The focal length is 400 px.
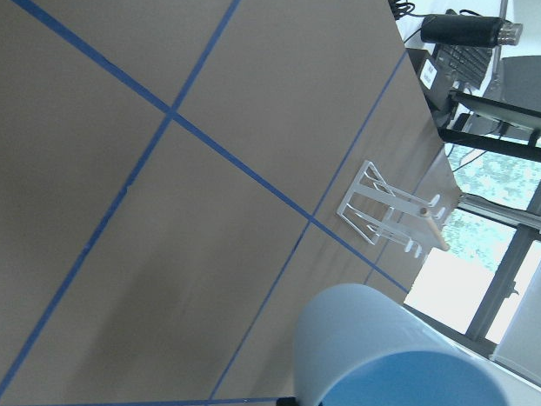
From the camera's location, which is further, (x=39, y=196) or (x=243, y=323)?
(x=243, y=323)

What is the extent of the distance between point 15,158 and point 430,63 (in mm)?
945

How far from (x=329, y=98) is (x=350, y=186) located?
224 millimetres

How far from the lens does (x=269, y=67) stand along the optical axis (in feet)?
1.903

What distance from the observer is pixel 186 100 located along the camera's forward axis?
500mm

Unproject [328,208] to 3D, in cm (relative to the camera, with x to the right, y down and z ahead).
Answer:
(11.8, 1.1, 82.8)

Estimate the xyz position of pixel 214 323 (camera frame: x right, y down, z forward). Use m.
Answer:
(-0.096, 0.206, 0.688)

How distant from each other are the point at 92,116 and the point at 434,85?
0.919 meters

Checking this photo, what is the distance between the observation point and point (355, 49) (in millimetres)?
711

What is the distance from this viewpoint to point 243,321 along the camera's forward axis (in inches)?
29.41

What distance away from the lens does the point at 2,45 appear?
13.69 inches

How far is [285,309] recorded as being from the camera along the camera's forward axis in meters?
0.843

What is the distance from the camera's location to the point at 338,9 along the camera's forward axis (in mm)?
643

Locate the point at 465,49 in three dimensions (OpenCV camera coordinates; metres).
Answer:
(0.591, -0.464, 1.224)

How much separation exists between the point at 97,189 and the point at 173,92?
14.4cm

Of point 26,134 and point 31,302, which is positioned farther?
point 31,302

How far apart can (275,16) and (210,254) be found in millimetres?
356

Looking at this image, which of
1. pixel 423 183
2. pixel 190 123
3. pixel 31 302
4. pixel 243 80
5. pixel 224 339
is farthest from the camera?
pixel 423 183

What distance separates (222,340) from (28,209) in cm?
42.3

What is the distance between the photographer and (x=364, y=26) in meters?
0.709

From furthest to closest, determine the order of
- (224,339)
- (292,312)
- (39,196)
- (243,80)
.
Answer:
1. (292,312)
2. (224,339)
3. (243,80)
4. (39,196)

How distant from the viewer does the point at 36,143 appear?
1.293 feet
